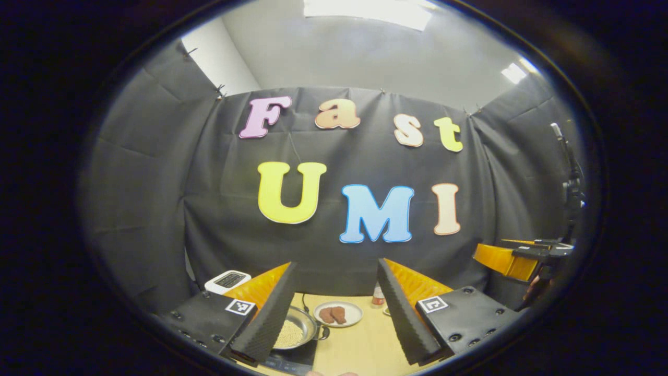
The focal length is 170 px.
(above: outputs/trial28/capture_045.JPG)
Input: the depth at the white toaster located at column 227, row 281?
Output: approximately 50.1 cm
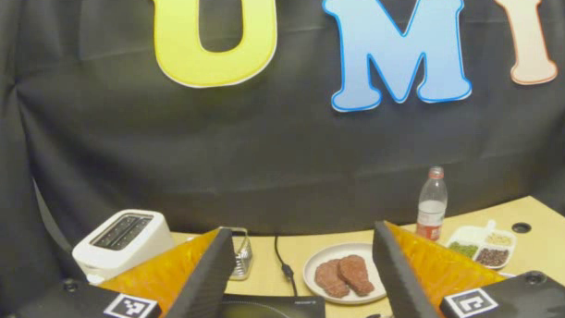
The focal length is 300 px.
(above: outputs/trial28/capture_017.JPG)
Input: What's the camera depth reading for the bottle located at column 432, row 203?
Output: approximately 59.7 cm
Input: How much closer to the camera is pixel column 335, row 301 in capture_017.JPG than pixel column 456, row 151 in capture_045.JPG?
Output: 27.3 cm
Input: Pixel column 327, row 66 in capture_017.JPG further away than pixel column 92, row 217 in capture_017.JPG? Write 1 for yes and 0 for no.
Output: 0
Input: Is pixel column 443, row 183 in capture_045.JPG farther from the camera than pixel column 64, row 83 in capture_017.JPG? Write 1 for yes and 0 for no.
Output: 1
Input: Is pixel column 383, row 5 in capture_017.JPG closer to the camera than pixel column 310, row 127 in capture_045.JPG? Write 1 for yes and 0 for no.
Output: 1
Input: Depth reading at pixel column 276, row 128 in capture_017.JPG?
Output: approximately 71.4 cm
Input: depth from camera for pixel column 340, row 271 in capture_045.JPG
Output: approximately 77.0 cm
